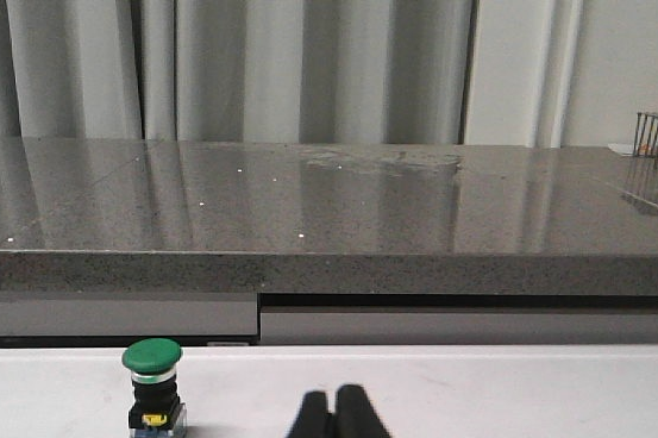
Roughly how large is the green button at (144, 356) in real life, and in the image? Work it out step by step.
Actual size ≈ 3.7 cm
Edges: (123, 356), (180, 356)
Size in pixels = 180 − 123 = 57 px
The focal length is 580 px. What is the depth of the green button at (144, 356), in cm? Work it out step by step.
Depth = focal length × actual size / size in pixels = 580 × 3.7 / 57 = 37.6 cm
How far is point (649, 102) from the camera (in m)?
1.072
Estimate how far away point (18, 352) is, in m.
0.542
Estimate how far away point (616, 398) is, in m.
0.497
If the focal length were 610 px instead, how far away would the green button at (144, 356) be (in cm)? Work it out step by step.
Depth = focal length × actual size / size in pixels = 610 × 3.7 / 57 = 39.6 cm
